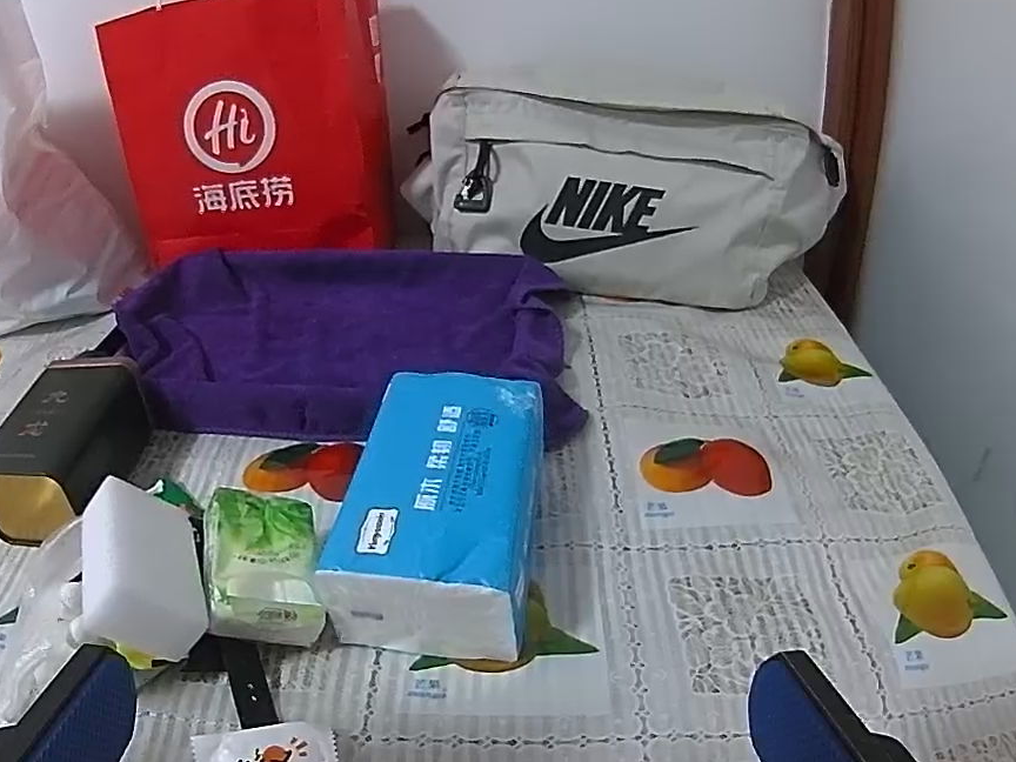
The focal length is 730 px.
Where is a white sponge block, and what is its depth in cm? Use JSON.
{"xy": [140, 562], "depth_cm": 29.4}
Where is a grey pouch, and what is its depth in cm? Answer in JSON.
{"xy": [616, 198], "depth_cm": 55.1}
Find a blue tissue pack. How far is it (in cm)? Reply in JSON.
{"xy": [440, 509], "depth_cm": 33.2}
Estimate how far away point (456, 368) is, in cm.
52.0
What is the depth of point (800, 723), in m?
0.09
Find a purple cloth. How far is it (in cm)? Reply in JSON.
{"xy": [334, 339], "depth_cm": 55.8}
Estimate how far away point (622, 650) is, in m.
0.33
